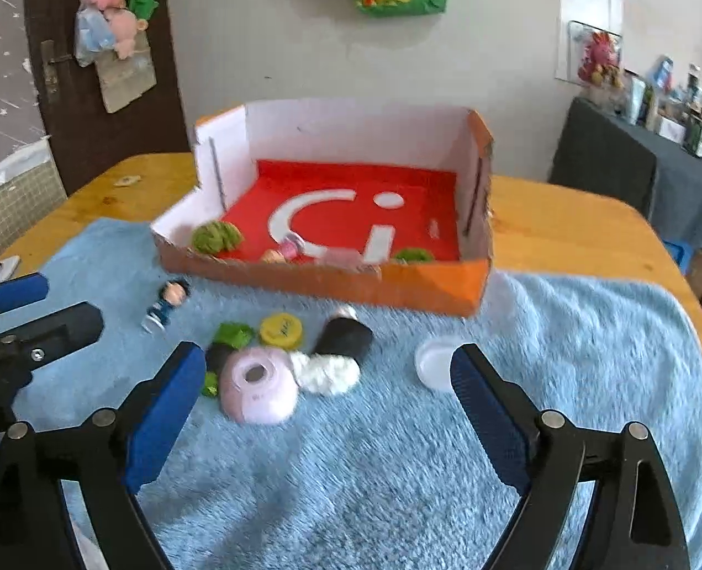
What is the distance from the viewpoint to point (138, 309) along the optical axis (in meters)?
0.248

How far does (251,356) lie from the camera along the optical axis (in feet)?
0.627

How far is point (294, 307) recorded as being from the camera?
9.86 inches

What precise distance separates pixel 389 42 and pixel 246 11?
0.562 metres

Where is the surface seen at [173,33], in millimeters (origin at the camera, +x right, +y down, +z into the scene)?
(-754, -1080, 1020)

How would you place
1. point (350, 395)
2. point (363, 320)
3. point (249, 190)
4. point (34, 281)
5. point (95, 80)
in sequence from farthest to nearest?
point (95, 80), point (249, 190), point (363, 320), point (350, 395), point (34, 281)

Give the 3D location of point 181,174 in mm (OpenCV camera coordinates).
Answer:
(-262, -169, 462)

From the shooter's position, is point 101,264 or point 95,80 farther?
point 95,80

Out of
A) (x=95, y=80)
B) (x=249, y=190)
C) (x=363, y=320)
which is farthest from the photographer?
(x=95, y=80)

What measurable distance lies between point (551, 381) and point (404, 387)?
99mm

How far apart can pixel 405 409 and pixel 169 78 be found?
1.521 meters

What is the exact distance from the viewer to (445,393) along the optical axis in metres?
0.193

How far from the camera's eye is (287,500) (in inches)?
5.82

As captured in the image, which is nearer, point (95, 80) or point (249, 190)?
point (249, 190)

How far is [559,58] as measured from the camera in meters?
0.832

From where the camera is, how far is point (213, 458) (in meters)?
0.163

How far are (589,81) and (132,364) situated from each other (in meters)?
1.432

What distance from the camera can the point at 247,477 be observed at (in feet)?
0.513

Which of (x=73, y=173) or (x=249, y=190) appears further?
(x=73, y=173)

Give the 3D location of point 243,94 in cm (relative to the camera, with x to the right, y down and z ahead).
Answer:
(-42.8, -77.2, 117.6)

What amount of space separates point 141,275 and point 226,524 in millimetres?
241

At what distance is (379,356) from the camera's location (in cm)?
21.7

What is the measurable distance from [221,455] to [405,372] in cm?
12.0
